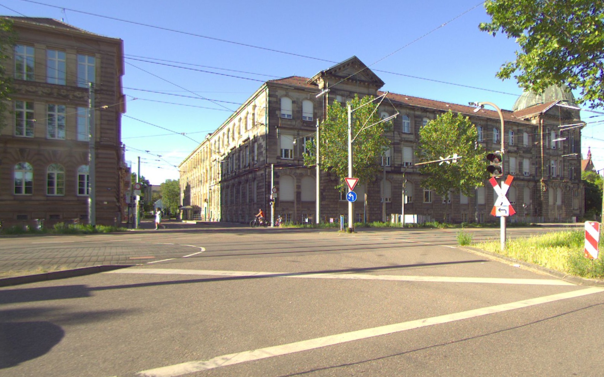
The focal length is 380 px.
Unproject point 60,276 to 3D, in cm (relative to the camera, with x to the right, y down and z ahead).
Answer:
(-471, 166, 757)

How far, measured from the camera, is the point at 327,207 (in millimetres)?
43967

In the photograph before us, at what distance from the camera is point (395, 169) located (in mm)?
49421

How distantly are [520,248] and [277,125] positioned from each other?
34607 millimetres

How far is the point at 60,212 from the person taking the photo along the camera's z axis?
110 feet

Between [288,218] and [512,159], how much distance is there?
4204cm

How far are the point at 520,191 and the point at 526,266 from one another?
58576 millimetres

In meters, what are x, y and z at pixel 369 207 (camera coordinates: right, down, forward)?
(8.43, 2.22, 46.46)

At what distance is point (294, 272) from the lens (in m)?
8.15

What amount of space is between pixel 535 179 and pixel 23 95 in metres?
67.6

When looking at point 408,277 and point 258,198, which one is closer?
point 408,277

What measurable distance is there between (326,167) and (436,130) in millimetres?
12832

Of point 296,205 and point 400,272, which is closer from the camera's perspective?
point 400,272

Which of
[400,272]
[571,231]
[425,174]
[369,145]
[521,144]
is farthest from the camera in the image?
[521,144]

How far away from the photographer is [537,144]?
2403 inches

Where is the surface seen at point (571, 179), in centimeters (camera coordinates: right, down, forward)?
(4770, -165, 6545)

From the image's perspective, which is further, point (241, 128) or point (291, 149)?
point (241, 128)

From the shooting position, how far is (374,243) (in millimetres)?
13811

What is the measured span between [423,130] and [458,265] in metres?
35.5

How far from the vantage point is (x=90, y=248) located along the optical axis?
39.8 ft

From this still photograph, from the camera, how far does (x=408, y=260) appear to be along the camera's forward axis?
380 inches

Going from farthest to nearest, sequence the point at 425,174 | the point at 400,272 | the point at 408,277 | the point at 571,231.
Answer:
the point at 425,174 > the point at 571,231 > the point at 400,272 > the point at 408,277

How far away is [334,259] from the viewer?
990 centimetres
